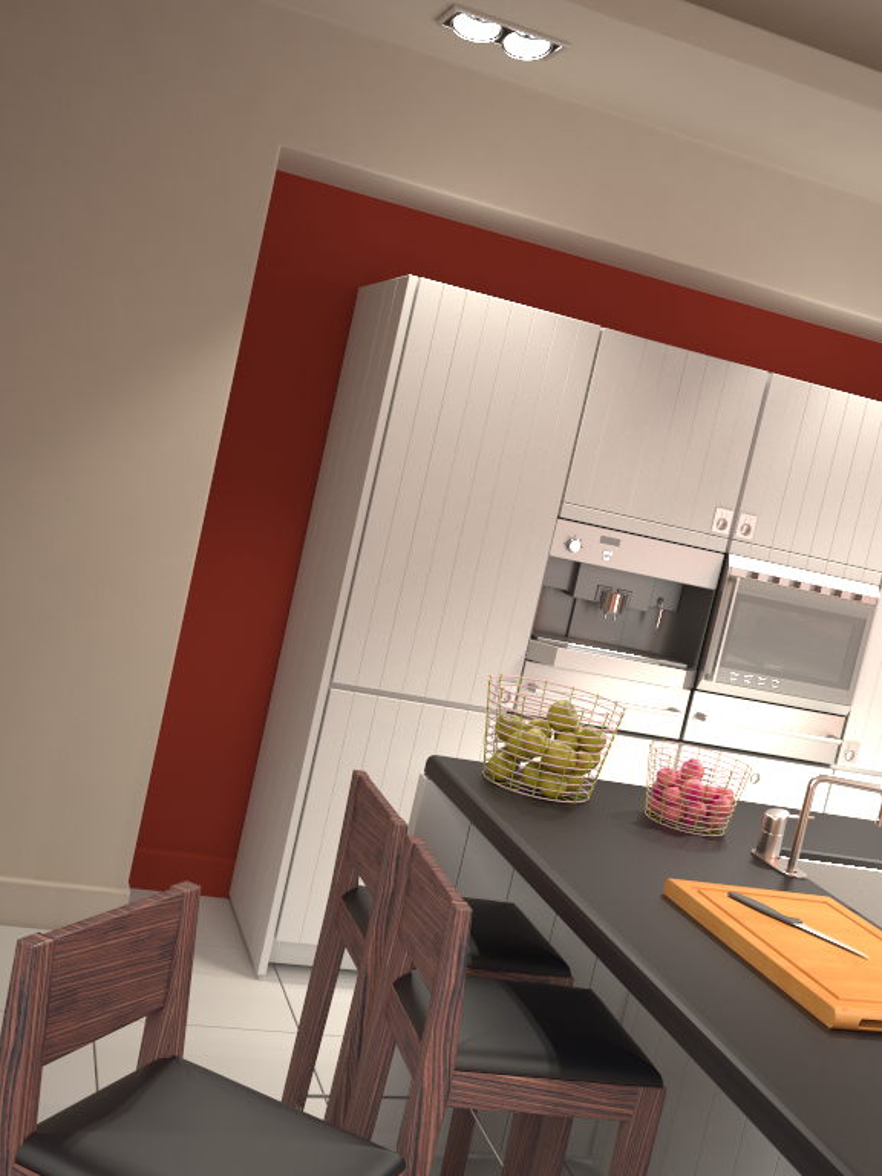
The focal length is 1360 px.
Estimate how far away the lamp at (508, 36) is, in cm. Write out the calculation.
Endpoints: (441, 17), (552, 55)
Physical size ≈ 34.5 cm
Size in the image = √((552 − 441)² + (55 − 17)²) = 117 px
Distance from the camera = focal length × physical size ÷ size in the image = 1360 × 34.5 ÷ 117 = 401.0 cm
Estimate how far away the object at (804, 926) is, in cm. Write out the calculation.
Endpoints: (728, 893), (868, 956)
Physical size ≈ 28.1 cm
Size in the image = √((868 − 728)² + (956 − 893)²) = 154 px
Distance from the camera = focal length × physical size ÷ size in the image = 1360 × 28.1 ÷ 154 = 248.2 cm
